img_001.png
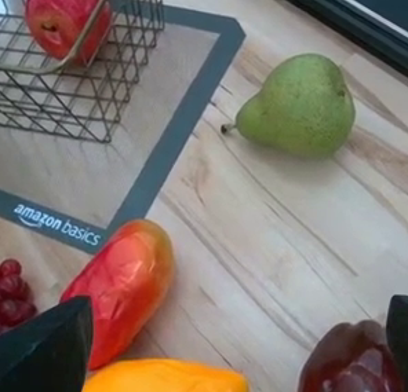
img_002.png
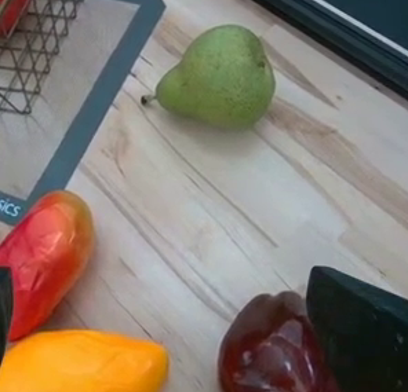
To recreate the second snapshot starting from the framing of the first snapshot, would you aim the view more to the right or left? Right.
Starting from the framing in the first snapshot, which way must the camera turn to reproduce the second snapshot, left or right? Right.
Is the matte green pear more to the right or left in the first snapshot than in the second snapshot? Right.
